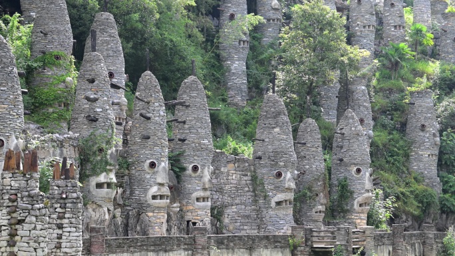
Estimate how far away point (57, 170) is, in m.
22.031
